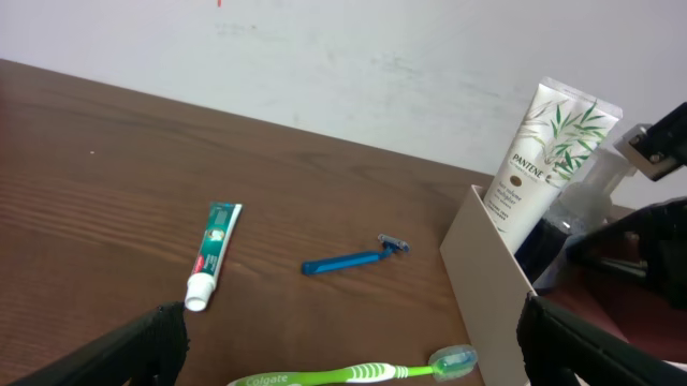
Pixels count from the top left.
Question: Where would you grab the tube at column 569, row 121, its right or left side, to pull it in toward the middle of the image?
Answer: Left

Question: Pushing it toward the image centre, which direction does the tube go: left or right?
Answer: Left

